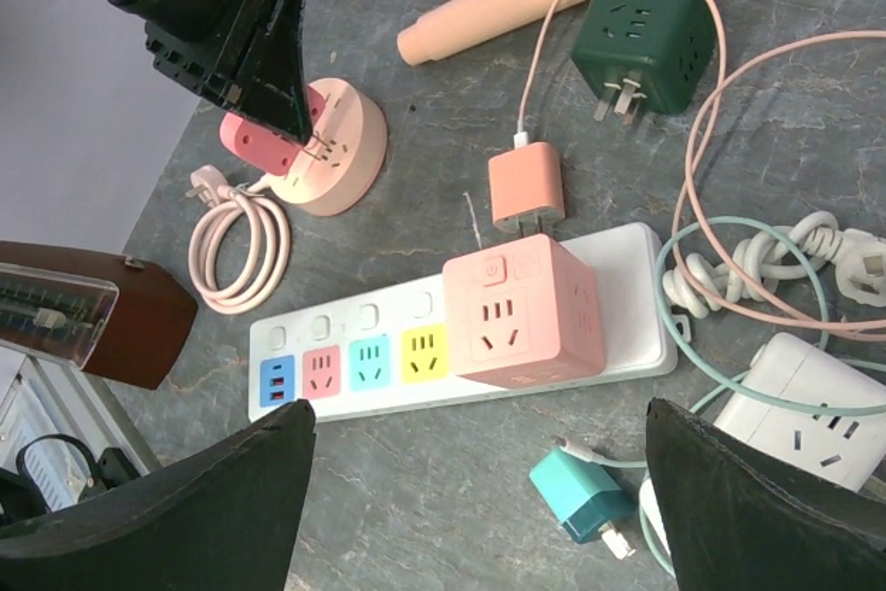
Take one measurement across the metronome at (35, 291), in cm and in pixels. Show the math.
Real span ≈ 8.7 cm
Endpoints: (20, 351), (48, 246)
Span in the image = sqrt((48 - 20)^2 + (351 - 246)^2) = 109 px
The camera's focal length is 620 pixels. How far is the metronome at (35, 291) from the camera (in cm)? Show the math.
Distance = focal length * real span / span in the image = 620 * 8.7 / 109 = 49.5 cm
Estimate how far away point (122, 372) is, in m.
0.52
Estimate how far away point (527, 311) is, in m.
0.28
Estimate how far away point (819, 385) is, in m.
0.24
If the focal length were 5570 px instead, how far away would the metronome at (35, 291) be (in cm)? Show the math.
Distance = focal length * real span / span in the image = 5570 * 8.7 / 109 = 444.6 cm
